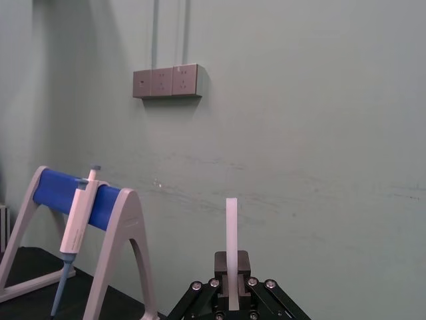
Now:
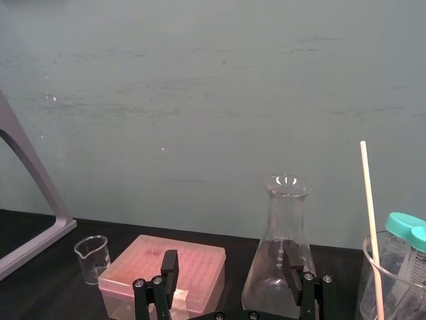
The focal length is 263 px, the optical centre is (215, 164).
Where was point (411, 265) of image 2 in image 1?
out of view
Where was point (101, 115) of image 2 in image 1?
[194, 207]
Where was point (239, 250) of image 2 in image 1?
out of view
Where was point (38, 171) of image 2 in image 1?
[146, 271]
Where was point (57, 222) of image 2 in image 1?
[145, 316]
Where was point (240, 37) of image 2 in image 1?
[336, 171]
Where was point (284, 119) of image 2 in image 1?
[374, 257]
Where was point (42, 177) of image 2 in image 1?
[147, 277]
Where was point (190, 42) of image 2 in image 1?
[286, 166]
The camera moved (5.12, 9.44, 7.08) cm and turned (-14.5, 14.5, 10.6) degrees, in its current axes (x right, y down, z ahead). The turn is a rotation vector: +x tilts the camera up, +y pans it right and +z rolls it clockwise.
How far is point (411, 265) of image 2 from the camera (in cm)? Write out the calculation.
Match in image 1: out of view, so can't triangulate
Estimated depth ≈ 21.5 cm
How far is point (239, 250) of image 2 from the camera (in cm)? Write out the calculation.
Match in image 1: out of view, so can't triangulate
Estimated depth ≈ 38.3 cm
